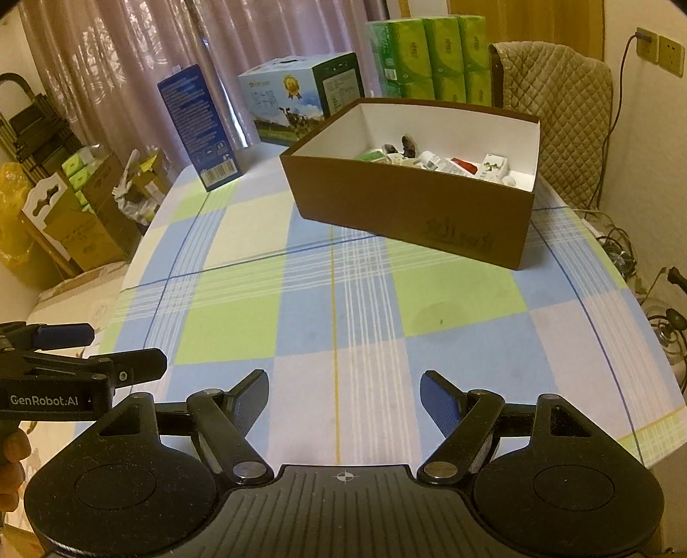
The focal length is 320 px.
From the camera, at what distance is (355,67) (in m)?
0.567

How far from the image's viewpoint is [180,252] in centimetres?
54.0

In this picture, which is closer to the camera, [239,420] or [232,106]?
[239,420]

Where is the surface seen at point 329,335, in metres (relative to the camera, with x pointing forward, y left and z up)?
(0.361, 0.015, -0.063)

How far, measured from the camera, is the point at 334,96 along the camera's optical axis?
1.867 ft

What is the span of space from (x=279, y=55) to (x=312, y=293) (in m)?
1.417

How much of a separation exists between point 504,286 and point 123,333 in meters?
0.558

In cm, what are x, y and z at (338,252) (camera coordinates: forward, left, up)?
(45.3, 0.7, 3.7)

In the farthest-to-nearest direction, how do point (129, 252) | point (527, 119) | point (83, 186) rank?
point (129, 252) > point (83, 186) > point (527, 119)

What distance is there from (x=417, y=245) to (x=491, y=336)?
0.163 meters

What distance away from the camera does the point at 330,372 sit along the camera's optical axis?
32.9cm

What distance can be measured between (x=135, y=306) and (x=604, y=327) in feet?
2.232

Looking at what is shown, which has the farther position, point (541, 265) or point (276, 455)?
point (541, 265)

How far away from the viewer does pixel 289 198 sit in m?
0.571

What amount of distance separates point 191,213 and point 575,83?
1015mm

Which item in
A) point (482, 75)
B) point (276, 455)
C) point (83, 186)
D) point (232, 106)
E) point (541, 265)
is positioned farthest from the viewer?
point (232, 106)

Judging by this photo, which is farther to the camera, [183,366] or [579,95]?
[579,95]

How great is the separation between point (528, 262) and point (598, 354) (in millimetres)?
151

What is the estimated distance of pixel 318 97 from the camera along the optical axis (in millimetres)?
547

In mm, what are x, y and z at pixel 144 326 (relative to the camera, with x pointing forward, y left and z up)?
(438, 311, -69)

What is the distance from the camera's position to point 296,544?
3.7cm

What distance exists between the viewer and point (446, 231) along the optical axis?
1.260 feet

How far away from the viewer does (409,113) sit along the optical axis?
0.526 metres
